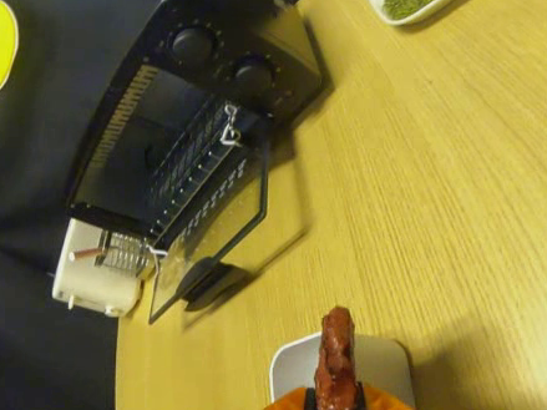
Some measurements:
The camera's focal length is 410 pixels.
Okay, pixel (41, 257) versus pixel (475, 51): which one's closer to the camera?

pixel (475, 51)

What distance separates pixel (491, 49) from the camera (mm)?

225

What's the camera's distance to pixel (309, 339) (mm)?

218

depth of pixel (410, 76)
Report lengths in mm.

290

